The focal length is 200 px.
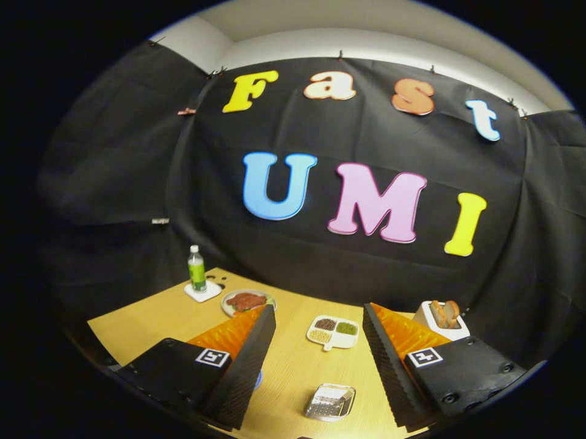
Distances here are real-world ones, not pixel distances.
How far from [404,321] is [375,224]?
0.683 m

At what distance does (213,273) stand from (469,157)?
1356 millimetres

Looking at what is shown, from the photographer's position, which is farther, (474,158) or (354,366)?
(474,158)

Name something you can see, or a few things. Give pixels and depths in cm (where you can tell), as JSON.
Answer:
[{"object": "green bottle", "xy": [196, 269], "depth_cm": 67.6}, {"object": "wooden table", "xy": [295, 366], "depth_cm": 37.0}, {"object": "silvery wire cutlery holder", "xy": [329, 402]}, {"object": "white divided dish", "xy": [331, 333], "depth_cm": 51.3}]

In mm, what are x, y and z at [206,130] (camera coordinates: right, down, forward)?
(-504, -566, 939)

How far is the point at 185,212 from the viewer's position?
1.022 metres

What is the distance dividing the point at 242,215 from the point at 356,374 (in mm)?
828

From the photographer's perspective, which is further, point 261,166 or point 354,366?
point 261,166

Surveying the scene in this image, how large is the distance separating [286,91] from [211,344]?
1.045 m

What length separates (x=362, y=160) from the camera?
2.347ft

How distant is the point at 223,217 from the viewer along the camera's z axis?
3.091ft

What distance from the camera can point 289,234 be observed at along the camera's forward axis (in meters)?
0.841

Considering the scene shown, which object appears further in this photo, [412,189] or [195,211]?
[195,211]

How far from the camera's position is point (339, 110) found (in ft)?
2.352

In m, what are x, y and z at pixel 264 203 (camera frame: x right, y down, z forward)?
(-0.124, -0.080, 0.860)

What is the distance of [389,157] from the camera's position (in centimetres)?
68.3

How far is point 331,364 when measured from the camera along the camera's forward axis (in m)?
0.377

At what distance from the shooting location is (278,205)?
841 millimetres
